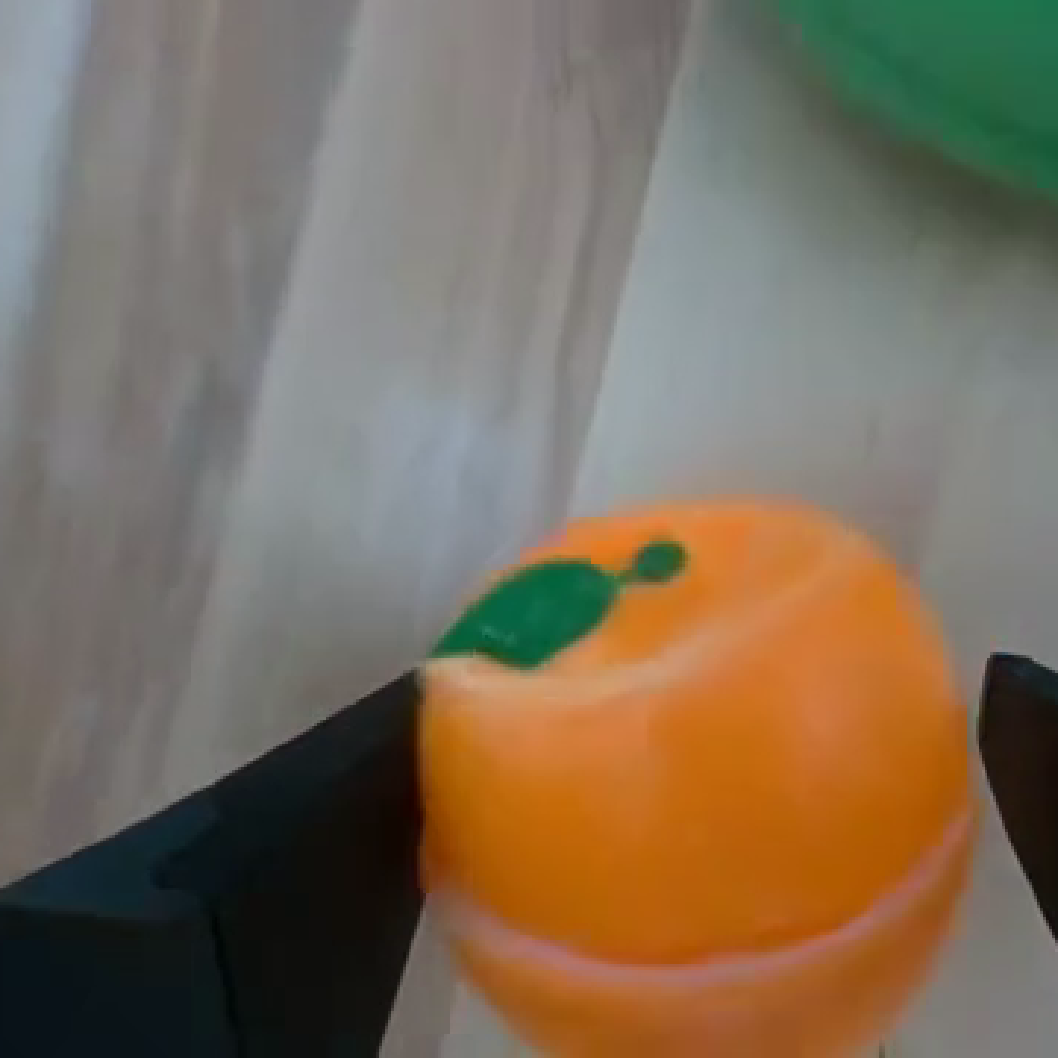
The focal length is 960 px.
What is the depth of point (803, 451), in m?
0.121
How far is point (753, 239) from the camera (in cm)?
12.2
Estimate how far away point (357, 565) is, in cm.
12.3
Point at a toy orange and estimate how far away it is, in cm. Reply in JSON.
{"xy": [695, 721], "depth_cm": 8.1}
